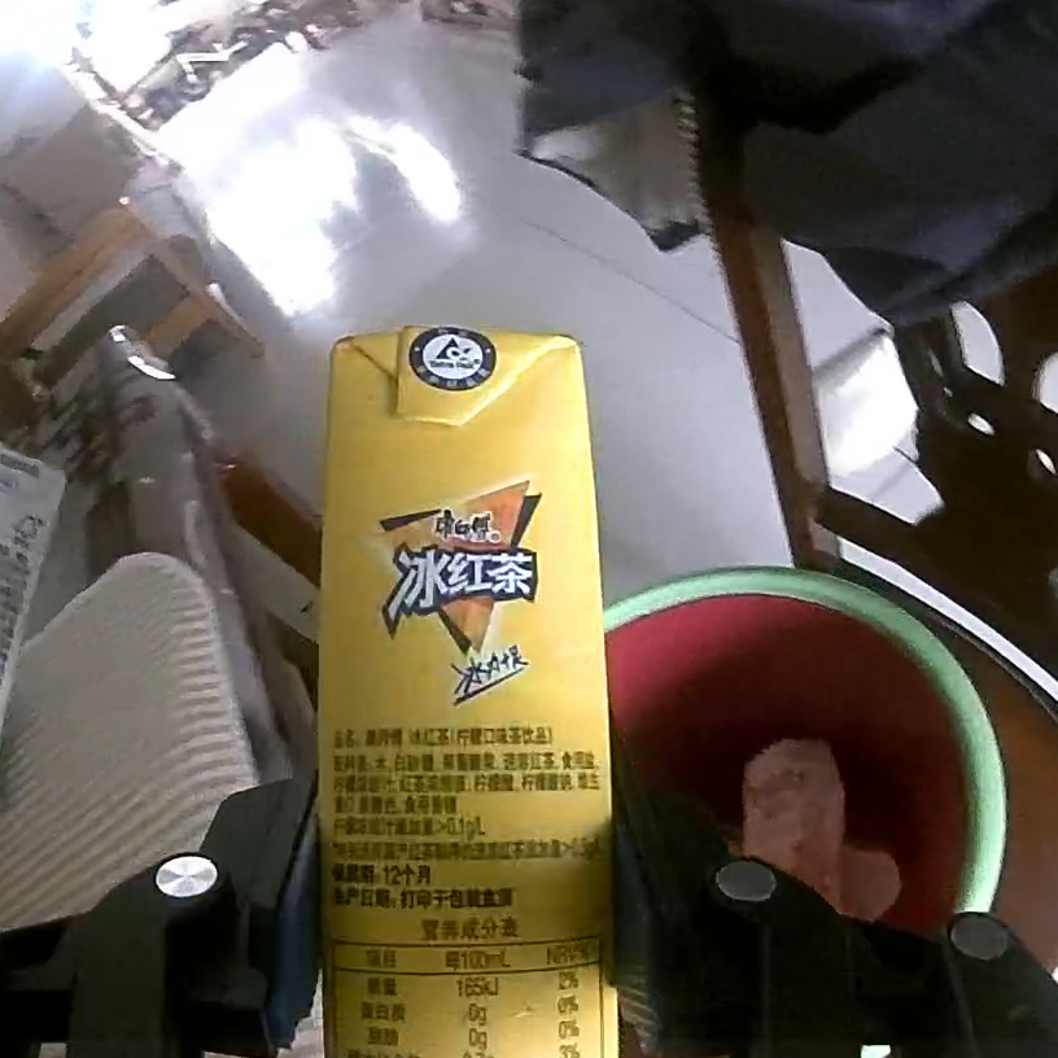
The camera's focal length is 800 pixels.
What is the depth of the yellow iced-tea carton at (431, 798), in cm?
9.5
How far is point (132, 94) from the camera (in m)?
4.381
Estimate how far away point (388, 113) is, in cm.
283.9
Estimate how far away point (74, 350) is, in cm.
198.0
